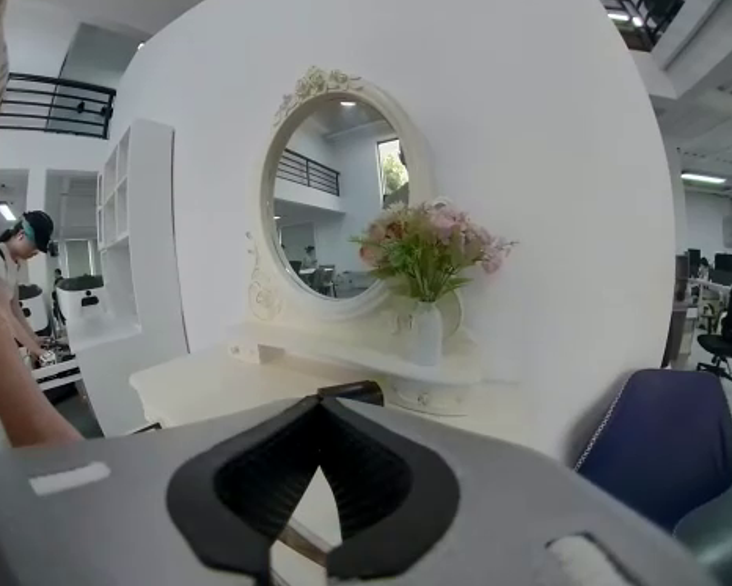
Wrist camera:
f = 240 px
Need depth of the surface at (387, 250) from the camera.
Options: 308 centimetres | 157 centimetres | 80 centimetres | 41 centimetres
41 centimetres
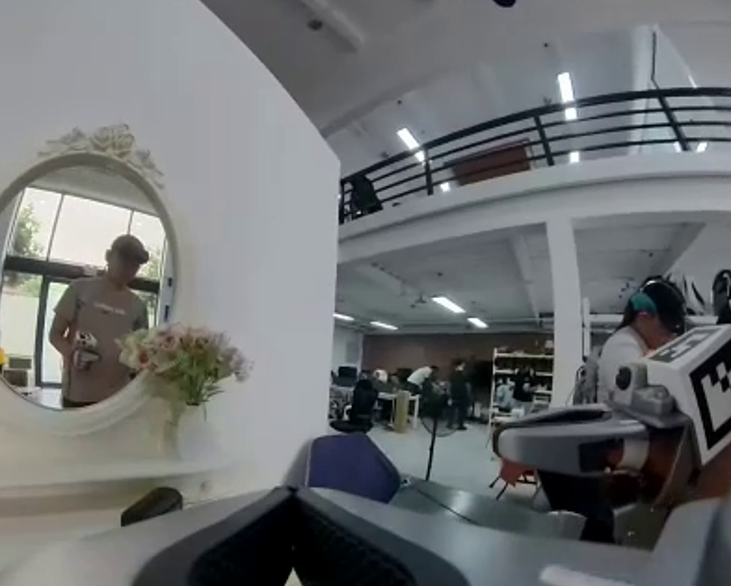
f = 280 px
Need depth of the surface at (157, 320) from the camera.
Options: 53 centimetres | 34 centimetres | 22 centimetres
53 centimetres
